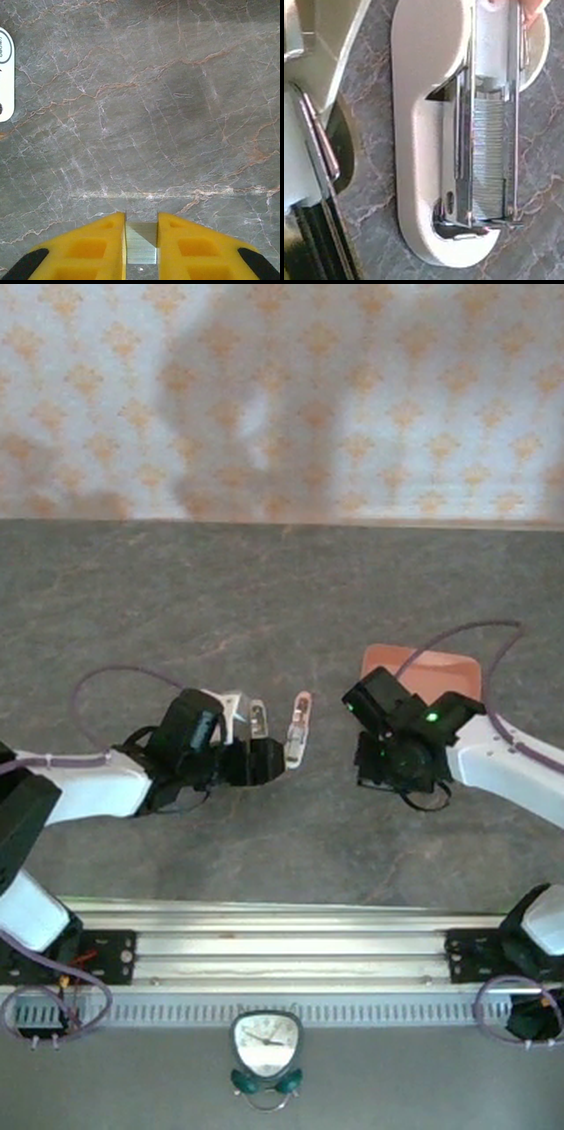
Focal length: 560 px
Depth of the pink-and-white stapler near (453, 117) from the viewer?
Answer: approximately 12.2 centimeters
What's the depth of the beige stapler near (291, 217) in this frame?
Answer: approximately 9.4 centimeters
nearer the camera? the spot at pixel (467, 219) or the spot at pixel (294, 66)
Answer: the spot at pixel (294, 66)
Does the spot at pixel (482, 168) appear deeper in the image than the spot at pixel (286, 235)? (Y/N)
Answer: Y
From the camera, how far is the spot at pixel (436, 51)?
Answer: approximately 11.8 centimeters
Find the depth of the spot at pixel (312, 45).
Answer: approximately 8.3 centimeters
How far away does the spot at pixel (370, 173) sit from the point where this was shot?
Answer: approximately 12.5 centimeters
